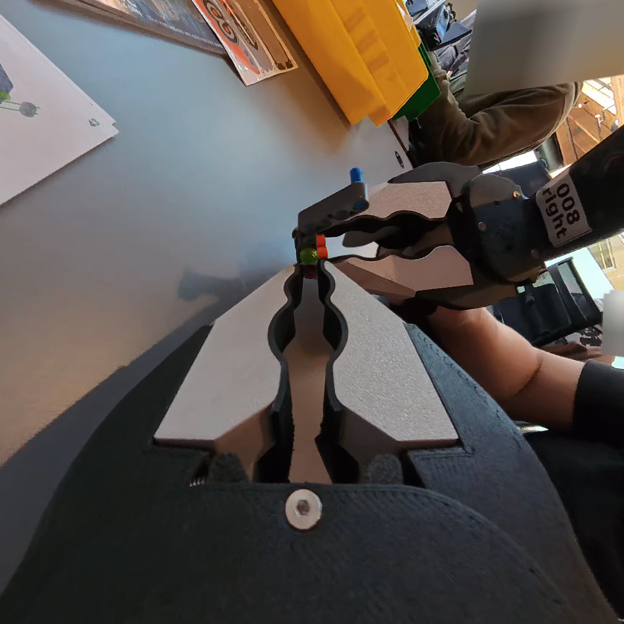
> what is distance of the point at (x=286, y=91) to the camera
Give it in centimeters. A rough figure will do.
27
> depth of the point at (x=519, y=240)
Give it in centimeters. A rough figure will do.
19
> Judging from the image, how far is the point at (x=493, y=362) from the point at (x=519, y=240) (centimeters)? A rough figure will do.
20
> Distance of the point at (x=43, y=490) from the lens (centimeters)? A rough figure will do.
9
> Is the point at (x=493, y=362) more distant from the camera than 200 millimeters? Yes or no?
yes
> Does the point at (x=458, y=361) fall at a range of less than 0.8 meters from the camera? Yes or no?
yes
